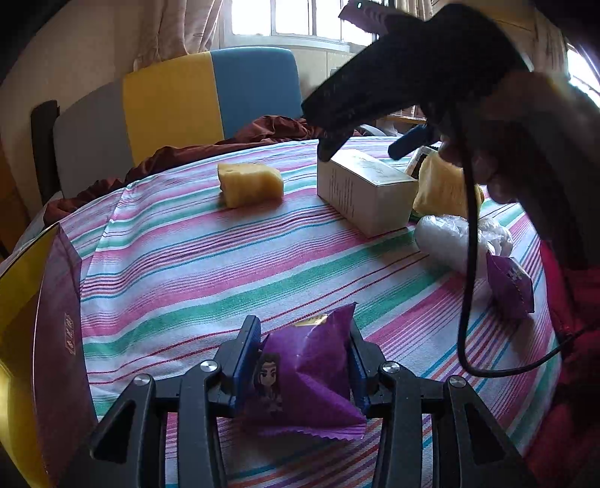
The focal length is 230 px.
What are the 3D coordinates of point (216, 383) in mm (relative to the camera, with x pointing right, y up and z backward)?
(-29, -43, -69)

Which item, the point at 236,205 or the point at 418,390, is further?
the point at 236,205

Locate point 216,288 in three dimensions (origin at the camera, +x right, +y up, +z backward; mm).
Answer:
(-56, -18, -149)

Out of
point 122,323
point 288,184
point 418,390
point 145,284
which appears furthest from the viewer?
point 288,184

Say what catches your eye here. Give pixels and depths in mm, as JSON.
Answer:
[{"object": "striped tablecloth", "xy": [225, 270], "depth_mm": 162}, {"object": "crumpled plastic bag", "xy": [450, 240], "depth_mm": 141}, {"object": "purple snack packet", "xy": [304, 375], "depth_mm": 79}]

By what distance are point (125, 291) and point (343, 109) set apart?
0.21 meters

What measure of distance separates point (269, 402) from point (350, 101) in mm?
155

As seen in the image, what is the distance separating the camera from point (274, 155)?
1.184 ft

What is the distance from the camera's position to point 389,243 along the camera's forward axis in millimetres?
187

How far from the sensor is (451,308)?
134 mm

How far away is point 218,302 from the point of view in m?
0.14

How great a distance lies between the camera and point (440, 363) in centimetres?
10.6

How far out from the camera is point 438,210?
0.17 metres

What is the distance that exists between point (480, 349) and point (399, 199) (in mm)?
134

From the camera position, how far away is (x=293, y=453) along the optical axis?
0.08 meters

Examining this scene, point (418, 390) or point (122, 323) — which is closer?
point (418, 390)

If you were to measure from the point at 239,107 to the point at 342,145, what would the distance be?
2.731 feet

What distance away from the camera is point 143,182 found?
0.32 meters
